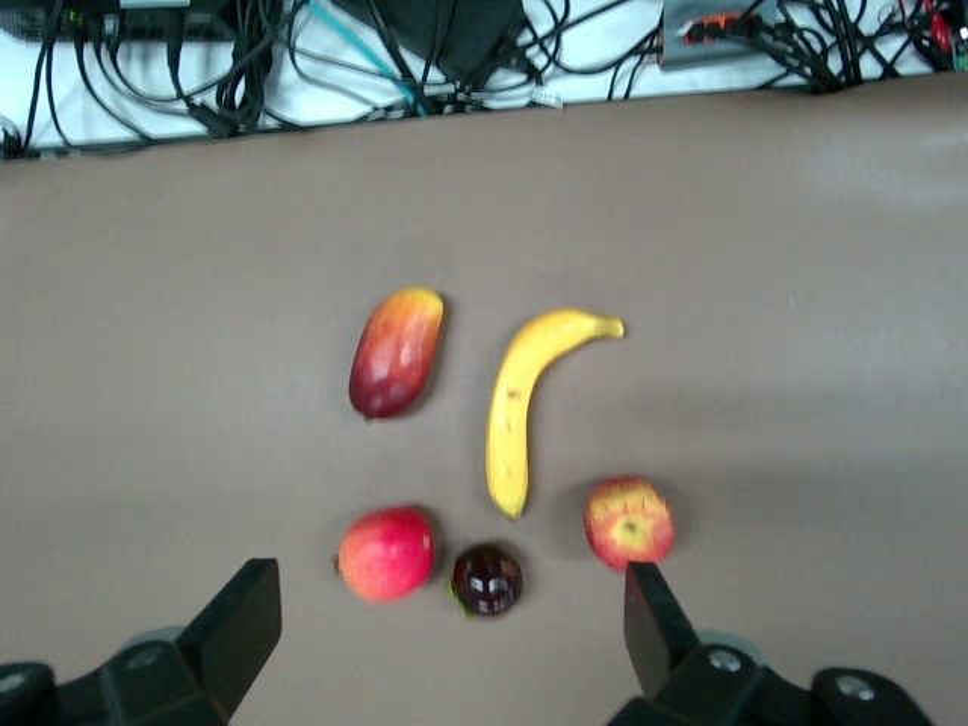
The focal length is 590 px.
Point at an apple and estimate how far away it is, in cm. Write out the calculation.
Location: (626, 515)
Opposite edges: (585, 532), (669, 511)
Apparent span = √((669 − 585)² + (532 − 511)²) = 87 px
True span ≈ 6.6 cm
Depth = focal length × true span / apparent span = 590 × 6.6 / 87 = 44.8 cm
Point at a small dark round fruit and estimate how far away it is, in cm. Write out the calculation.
Location: (489, 581)
Opposite edges: (487, 543), (487, 616)
Apparent span = 616 − 543 = 73 px
True span ≈ 5.6 cm
Depth = focal length × true span / apparent span = 590 × 5.6 / 73 = 45.3 cm
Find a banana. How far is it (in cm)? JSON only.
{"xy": [552, 333], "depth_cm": 49.2}
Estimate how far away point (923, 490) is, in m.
0.482
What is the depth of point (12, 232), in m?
0.591
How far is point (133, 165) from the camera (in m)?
0.581
